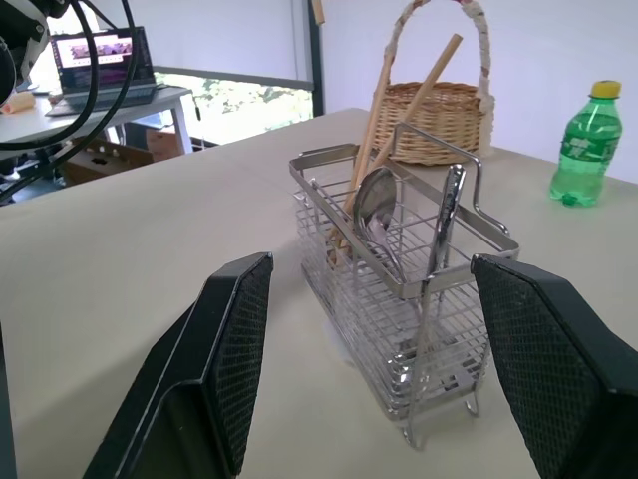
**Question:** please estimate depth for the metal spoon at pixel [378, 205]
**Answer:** 0.259 m.

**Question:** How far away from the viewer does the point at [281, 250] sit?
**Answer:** 0.482 m.

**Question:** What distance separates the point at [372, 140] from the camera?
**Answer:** 0.377 m.

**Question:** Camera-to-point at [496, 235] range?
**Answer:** 0.236 m.

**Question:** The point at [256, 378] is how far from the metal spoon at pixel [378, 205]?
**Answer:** 0.191 m.

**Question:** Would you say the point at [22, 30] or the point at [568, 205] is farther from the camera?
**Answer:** The point at [568, 205].

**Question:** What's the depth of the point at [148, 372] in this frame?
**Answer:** 0.060 m.

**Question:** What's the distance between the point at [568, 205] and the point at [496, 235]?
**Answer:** 0.386 m.

